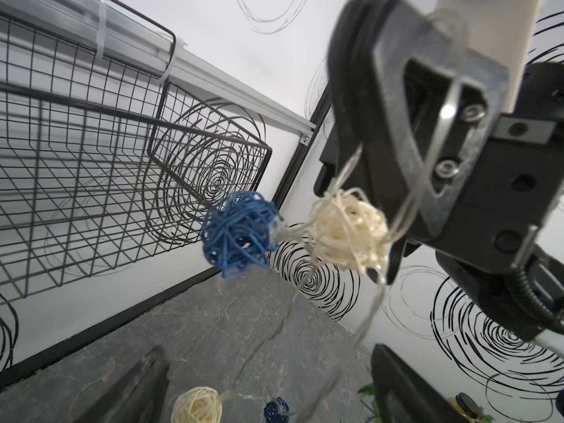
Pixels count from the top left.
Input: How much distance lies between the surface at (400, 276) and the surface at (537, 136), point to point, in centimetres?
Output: 66.0
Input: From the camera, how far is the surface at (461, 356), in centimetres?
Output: 65.1
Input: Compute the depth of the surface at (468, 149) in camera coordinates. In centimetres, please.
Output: 9.5
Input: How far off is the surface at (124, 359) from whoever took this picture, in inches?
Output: 14.6
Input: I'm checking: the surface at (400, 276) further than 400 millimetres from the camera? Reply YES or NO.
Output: YES
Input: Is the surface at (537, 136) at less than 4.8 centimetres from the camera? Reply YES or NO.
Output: NO
